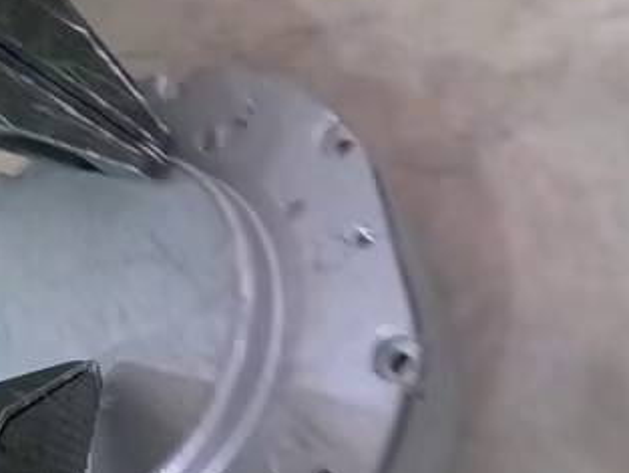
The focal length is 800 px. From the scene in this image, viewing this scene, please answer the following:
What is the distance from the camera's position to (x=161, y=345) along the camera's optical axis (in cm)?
11.1

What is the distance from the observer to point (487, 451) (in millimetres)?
123

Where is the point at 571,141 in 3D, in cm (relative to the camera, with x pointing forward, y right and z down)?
(14.1, 4.5, -1.6)

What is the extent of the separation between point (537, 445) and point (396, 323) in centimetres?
3.5

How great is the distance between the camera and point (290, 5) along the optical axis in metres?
0.18

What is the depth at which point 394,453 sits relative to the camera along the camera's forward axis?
0.10 m

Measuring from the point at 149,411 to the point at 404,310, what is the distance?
0.04m

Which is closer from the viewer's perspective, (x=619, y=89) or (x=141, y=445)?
(x=141, y=445)

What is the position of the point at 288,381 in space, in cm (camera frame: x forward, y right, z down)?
(10.6, -0.4, 2.0)

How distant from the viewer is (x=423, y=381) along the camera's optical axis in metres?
0.10

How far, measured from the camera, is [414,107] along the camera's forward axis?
0.514 feet

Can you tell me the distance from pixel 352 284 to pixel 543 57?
68 mm

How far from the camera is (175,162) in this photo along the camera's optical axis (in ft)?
0.41

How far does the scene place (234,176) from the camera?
4.89 inches

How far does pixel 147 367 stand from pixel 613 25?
10.3 centimetres

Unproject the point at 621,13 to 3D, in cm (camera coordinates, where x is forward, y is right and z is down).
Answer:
(14.7, 5.6, -4.0)

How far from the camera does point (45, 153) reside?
0.13m

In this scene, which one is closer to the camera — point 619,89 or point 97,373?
point 97,373

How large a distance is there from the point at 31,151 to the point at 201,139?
0.03m
